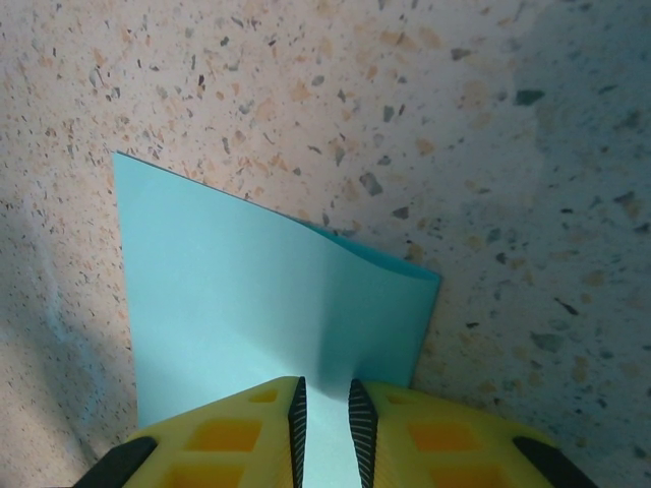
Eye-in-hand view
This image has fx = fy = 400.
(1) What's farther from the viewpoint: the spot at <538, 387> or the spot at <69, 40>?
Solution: The spot at <69, 40>.
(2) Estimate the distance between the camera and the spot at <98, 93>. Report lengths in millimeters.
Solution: 105 millimetres.
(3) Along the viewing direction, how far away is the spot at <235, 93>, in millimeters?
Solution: 82 millimetres.
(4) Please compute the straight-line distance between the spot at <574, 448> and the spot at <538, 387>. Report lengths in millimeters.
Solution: 13 millimetres.
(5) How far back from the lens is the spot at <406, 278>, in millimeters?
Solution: 75 millimetres.
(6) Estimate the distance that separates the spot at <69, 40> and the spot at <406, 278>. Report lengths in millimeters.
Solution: 107 millimetres.
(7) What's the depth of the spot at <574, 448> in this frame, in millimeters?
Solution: 70 millimetres.
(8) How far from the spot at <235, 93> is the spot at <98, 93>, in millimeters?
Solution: 49 millimetres.
